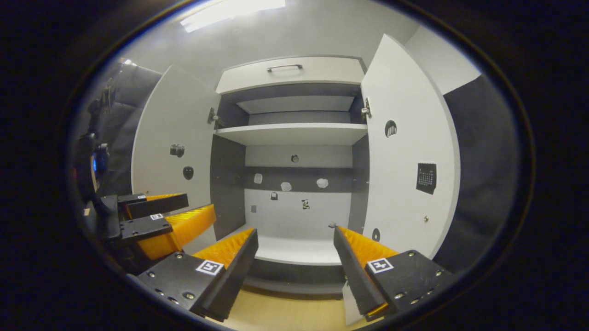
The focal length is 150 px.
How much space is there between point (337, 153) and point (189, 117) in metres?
0.599

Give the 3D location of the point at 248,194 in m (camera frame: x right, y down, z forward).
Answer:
(-0.233, 0.142, 0.694)

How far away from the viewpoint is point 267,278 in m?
0.433

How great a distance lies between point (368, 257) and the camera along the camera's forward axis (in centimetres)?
7.6

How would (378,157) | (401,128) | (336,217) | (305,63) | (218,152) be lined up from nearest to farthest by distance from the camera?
(401,128) < (378,157) < (305,63) < (218,152) < (336,217)

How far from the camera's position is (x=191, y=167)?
0.355m

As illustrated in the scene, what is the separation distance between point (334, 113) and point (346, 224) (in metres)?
0.609

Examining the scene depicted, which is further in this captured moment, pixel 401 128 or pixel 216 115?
pixel 216 115

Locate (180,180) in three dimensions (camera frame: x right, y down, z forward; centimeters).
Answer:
(-31.6, 3.5, 31.1)

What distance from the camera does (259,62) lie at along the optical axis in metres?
0.404

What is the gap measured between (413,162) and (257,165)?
640 mm

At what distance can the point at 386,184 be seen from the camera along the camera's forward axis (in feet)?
0.801

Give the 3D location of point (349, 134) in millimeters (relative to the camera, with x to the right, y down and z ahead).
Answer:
(176, -125, 443)

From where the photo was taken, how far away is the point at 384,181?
0.826ft

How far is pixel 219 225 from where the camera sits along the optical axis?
47.8cm

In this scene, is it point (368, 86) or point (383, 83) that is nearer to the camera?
point (383, 83)

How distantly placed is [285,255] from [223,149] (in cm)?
49.3

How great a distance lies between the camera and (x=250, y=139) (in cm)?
56.4

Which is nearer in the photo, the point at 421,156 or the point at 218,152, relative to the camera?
the point at 421,156

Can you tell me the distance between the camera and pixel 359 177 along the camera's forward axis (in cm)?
50.2

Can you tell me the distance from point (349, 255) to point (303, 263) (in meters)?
0.362

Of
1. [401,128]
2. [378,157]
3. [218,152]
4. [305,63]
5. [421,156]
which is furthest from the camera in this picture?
[218,152]

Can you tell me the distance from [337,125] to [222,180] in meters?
0.464
